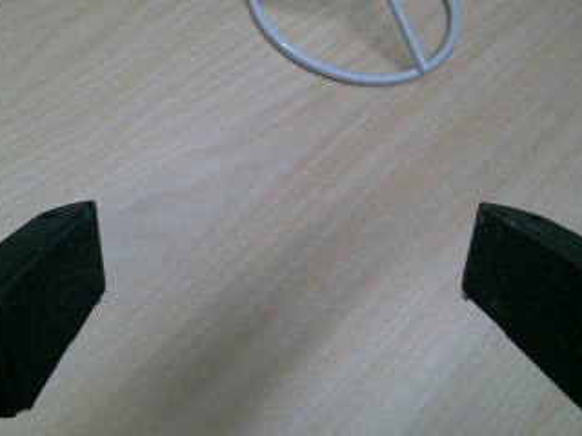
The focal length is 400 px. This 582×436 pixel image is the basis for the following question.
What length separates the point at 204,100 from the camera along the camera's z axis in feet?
0.679

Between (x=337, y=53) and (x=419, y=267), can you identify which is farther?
(x=337, y=53)

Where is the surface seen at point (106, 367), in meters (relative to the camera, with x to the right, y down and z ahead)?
(-0.074, 0.060, 0.152)

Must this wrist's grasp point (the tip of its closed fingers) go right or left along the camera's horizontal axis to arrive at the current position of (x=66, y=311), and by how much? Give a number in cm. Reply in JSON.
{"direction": "left", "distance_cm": 4.5}

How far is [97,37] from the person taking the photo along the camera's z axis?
0.208 metres

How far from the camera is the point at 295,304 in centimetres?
17.7

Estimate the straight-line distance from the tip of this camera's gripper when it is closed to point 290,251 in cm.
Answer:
7.5

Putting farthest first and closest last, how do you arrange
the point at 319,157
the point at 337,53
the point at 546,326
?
the point at 337,53 > the point at 319,157 > the point at 546,326

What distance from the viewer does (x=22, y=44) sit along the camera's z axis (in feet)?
0.646

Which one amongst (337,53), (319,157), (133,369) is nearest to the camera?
(133,369)

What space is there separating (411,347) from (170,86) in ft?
0.579

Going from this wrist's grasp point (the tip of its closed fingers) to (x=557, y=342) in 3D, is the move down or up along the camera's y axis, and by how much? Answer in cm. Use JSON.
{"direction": "down", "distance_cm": 2.1}

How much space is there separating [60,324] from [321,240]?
13.2 cm

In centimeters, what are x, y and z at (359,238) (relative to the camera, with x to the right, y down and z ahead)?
(3.3, 1.0, 19.6)

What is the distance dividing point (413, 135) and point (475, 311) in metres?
0.098

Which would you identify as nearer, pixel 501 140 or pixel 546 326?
pixel 546 326

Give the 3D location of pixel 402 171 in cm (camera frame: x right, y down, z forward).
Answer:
(5.9, -2.5, 21.5)

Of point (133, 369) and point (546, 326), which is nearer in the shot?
point (546, 326)

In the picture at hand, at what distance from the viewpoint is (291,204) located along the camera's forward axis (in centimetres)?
19.5

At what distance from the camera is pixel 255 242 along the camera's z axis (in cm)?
18.4

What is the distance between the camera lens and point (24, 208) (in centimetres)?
16.7

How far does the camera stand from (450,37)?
255 mm

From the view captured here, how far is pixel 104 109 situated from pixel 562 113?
0.268m

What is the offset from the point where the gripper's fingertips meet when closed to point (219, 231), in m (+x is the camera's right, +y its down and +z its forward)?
(-0.034, 0.004, 0.070)

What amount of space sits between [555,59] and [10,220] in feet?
1.094

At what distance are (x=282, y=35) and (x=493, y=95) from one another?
0.435 ft

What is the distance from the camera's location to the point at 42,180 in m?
0.173
